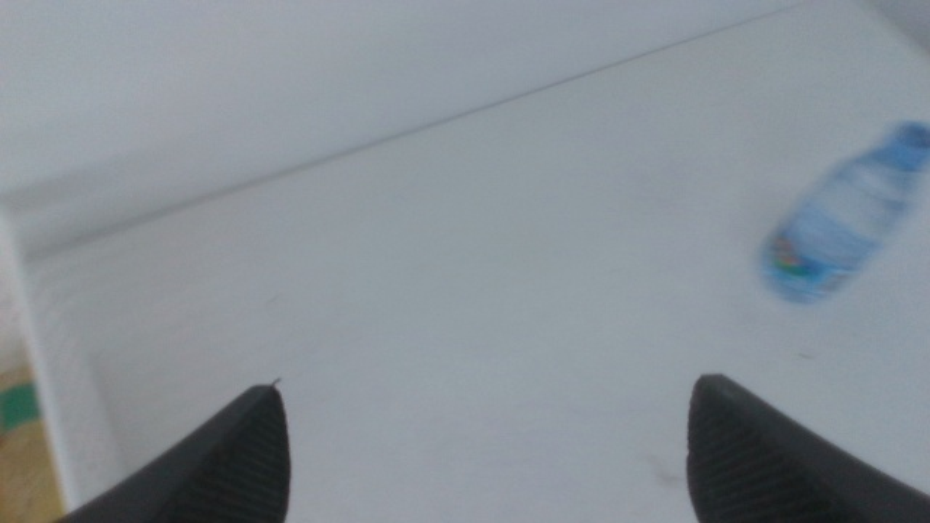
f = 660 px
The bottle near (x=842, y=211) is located 40 centimeters from the end effector's fingertips.
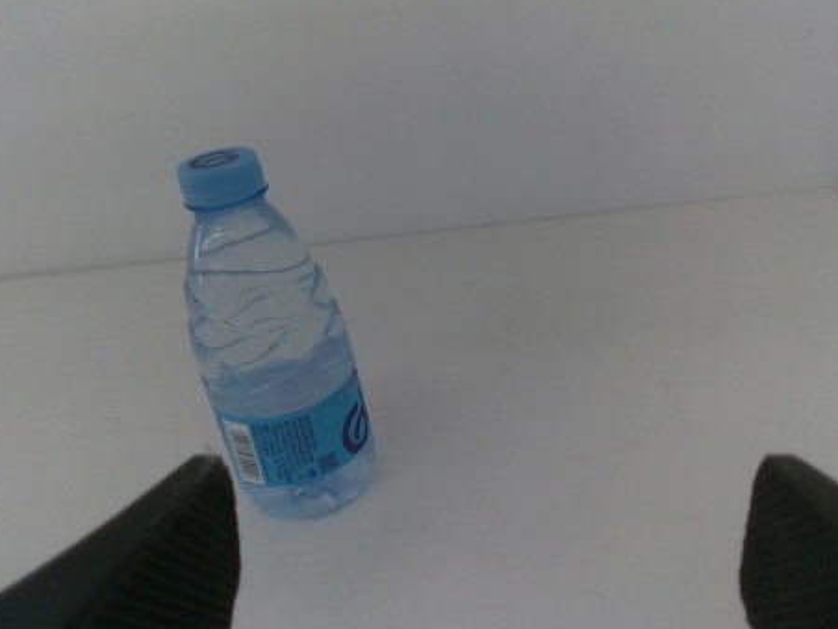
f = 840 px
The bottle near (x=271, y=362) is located 24 centimeters from the end effector's fingertips.
